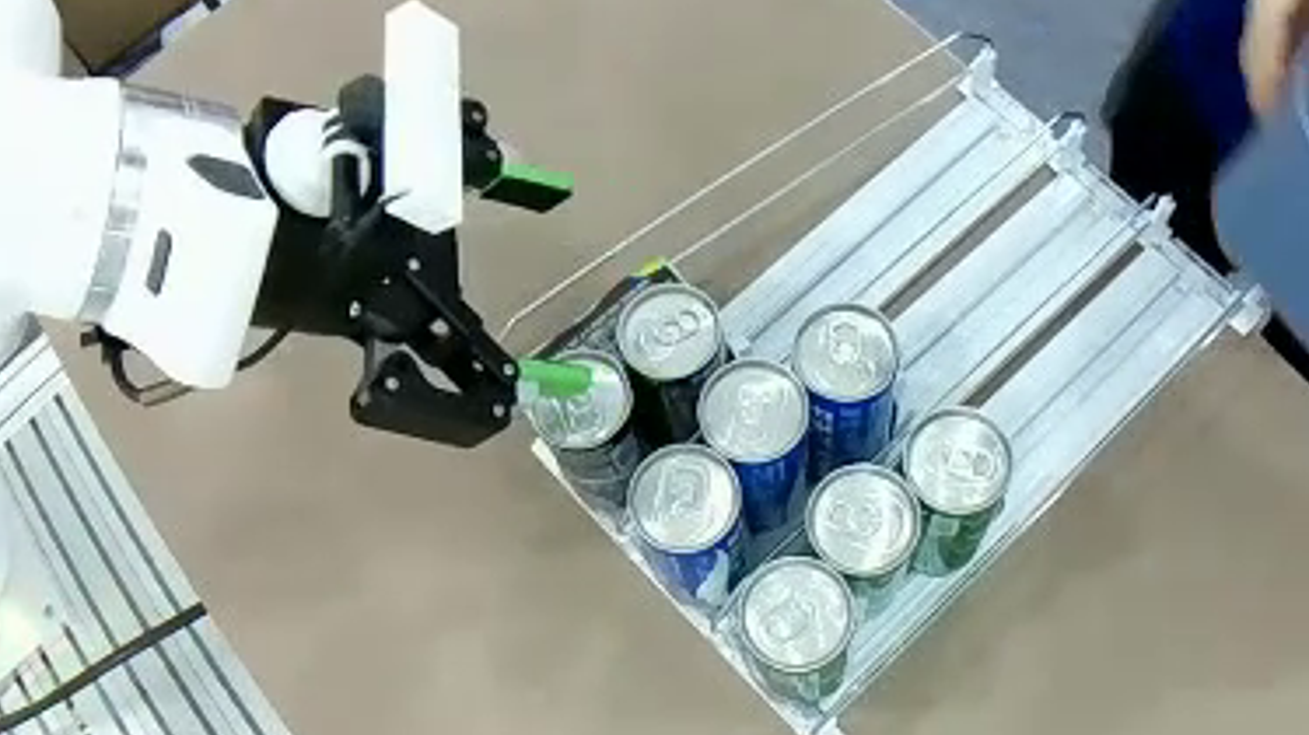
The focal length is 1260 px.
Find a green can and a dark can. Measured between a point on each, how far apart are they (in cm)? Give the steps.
Green can: at (953, 453), depth ~ 58.0 cm
Dark can: at (845, 348), depth ~ 59.7 cm
Gap in the image plane ~ 7.0 cm
Depth gap = 59.7 - 58.0 = 1.7 cm
Straight-line distance = sqrt(gap in the image plane**2 + depth gap**2) = sqrt(7.0**2 + 1.7**2) = 7.2 cm
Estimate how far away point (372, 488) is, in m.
0.722
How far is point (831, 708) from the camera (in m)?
0.667
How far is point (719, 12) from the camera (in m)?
0.831
